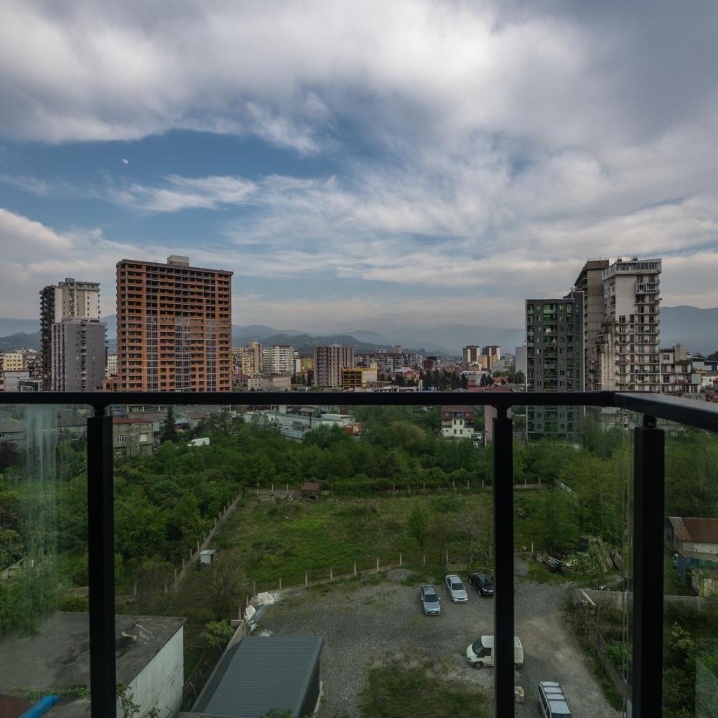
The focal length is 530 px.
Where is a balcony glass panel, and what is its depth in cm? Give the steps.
Position in the image: (11, 557)
Edges: (7, 406), (15, 715)
Span in the image = sqrt((15 - 7)**2 + (715 - 406)**2) = 309 px
Physical span ~ 64.8 cm
Distance = focal length * physical span / span in the image = 530 * 64.8 / 309 = 111.1 cm
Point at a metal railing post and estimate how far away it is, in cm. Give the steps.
Position in the image: (100, 563)
Edges: (98, 406), (102, 717)
Span in the image = sqrt((102 - 98)**2 + (717 - 406)**2) = 311 px
Physical span ~ 65.2 cm
Distance = focal length * physical span / span in the image = 530 * 65.2 / 311 = 111.1 cm
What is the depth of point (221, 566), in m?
1.169
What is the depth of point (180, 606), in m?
1.151
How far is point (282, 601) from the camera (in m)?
1.169
